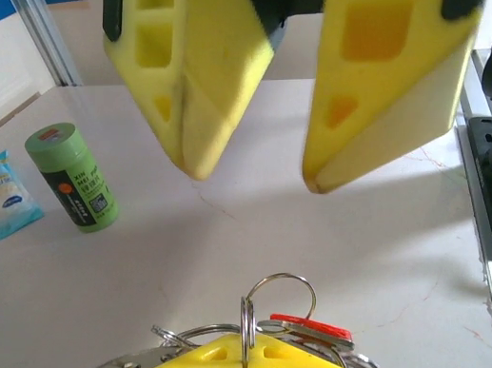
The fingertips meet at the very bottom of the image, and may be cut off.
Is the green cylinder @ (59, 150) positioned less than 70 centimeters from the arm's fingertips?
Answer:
yes
